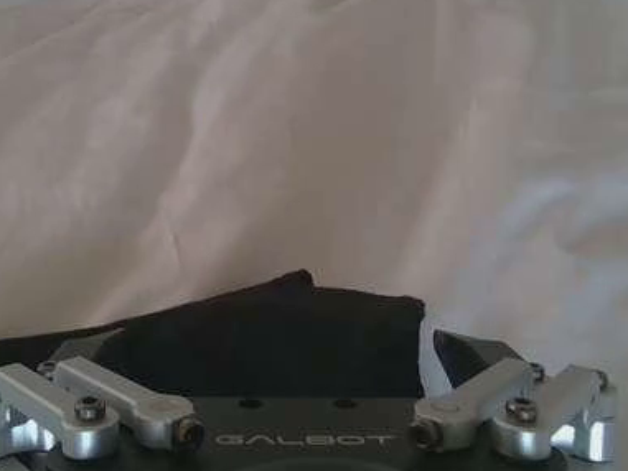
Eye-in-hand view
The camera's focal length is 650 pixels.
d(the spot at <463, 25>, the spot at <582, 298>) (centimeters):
17
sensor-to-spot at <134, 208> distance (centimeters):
29
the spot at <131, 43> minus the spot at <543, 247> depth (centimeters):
14
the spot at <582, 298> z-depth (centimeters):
24
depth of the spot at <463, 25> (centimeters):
35
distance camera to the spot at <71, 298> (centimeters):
26
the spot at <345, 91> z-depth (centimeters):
32
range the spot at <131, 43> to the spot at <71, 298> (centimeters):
20
